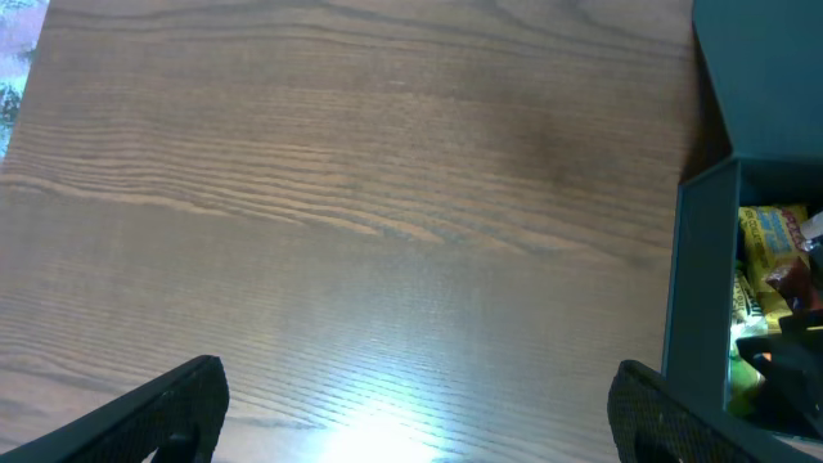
What distance lies between the small yellow-green packet located at column 769, row 223 and the tips of the gripper? In mm, please.

369 millimeters

